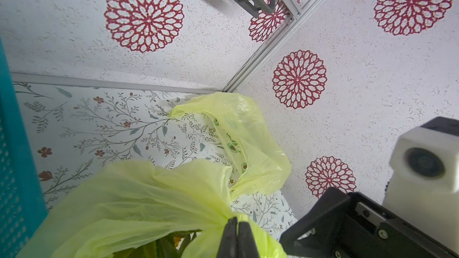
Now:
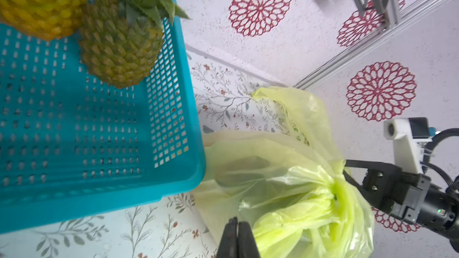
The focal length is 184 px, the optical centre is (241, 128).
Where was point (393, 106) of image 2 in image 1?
[312, 92]
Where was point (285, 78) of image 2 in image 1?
[212, 82]
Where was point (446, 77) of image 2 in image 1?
[345, 58]
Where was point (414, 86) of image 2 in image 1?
[324, 70]
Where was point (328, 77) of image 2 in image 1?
[255, 73]
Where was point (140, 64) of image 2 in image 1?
out of view
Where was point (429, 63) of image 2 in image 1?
[331, 47]
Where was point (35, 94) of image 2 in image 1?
out of view
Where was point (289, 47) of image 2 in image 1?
[203, 52]
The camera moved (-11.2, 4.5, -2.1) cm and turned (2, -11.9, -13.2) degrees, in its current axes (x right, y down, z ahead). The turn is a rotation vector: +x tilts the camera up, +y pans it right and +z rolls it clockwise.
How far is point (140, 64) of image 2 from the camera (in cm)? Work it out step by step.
Same point in image 1: out of view, so can't triangulate
Estimated depth ≈ 26.7 cm
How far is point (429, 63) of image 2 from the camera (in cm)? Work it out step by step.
Same point in image 1: (331, 47)
Lens distortion: small, but non-square pixels can throw off triangulation
Estimated depth ≈ 59.0 cm
